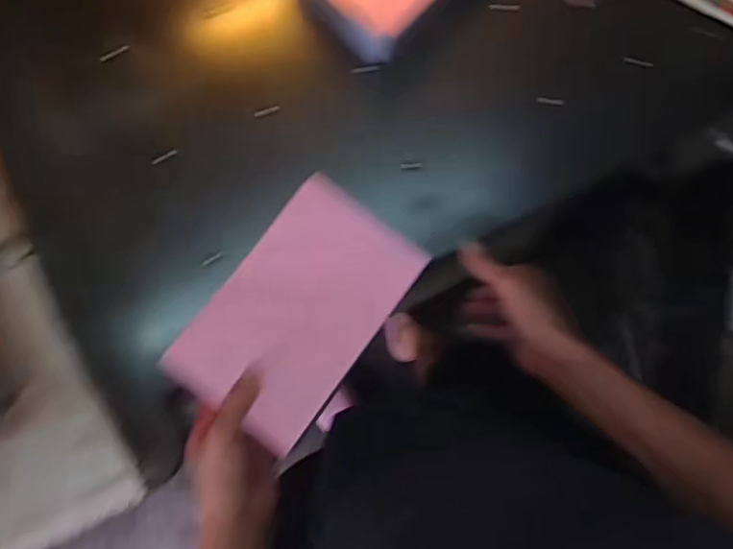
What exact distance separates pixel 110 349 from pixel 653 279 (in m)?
1.50

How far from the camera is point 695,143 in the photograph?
715 mm

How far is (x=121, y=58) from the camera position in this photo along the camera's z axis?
584 mm

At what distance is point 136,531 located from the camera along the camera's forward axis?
4.584ft

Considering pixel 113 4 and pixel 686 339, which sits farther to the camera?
pixel 686 339

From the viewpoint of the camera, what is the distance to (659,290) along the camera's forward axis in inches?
63.38

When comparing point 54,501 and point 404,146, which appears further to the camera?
point 404,146

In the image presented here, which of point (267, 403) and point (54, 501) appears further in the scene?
point (54, 501)

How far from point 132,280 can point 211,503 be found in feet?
0.88

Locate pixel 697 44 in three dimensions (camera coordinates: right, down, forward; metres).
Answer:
(0.376, -0.261, 0.641)

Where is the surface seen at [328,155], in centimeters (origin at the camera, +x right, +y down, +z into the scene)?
(-4.6, -14.3, 68.0)

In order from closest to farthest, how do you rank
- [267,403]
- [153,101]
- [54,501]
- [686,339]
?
[267,403] < [54,501] < [153,101] < [686,339]

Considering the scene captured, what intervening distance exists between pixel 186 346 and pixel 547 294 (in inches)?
13.87

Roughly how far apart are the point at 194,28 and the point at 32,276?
311 mm

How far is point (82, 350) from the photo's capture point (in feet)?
1.85

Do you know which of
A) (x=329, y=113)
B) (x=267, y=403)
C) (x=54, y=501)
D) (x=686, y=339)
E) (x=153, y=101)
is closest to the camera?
(x=267, y=403)

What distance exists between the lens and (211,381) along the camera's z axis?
1.571 feet

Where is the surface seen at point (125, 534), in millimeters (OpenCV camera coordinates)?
(-594, 640, 1391)

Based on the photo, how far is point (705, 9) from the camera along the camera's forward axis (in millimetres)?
629

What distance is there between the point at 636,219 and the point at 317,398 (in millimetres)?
1401

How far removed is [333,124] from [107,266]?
11.71 inches

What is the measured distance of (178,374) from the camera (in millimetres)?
479

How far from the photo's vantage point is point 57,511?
54.3cm
